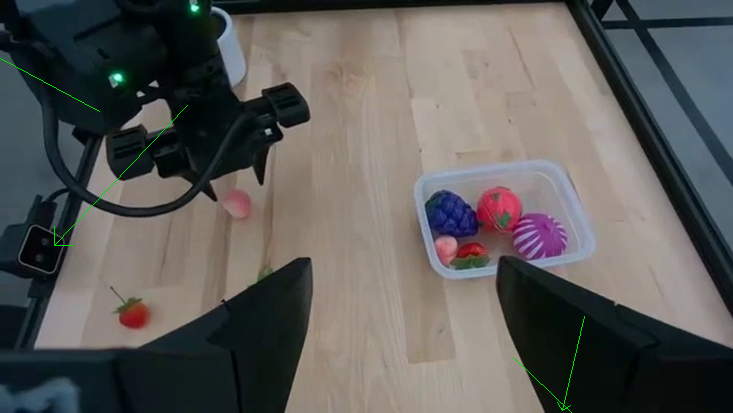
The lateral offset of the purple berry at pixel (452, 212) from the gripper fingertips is 79 mm to the right.
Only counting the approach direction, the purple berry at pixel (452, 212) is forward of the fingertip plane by 274 mm.
